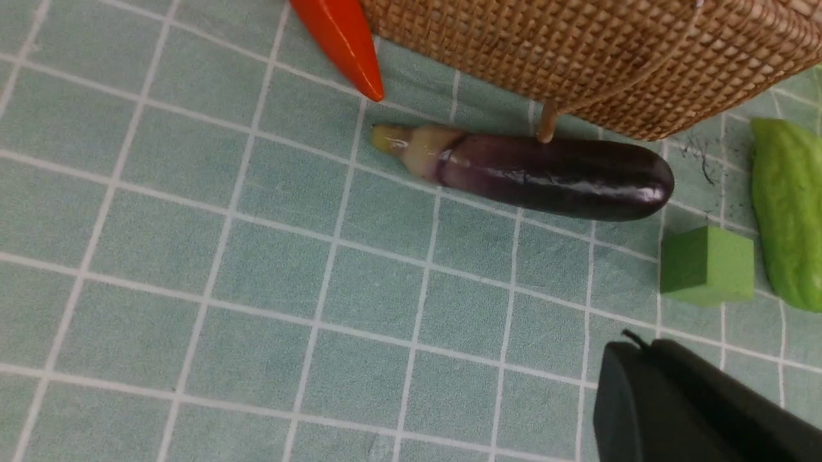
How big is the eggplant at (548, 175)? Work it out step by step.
Actual size ≈ 13.8 cm
Edge pixels: (402, 162), (673, 187)
Size in pixels = sqrt((673 - 402)^2 + (187 - 162)^2) = 272 px
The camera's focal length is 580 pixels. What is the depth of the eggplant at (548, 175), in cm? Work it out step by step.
Distance = focal length * actual size / size in pixels = 580 * 13.8 / 272 = 29.4 cm
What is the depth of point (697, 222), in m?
0.381
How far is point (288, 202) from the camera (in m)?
0.281
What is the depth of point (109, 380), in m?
0.232
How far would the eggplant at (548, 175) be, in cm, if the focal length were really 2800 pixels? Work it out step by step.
Distance = focal length * actual size / size in pixels = 2800 * 13.8 / 272 = 142.1 cm
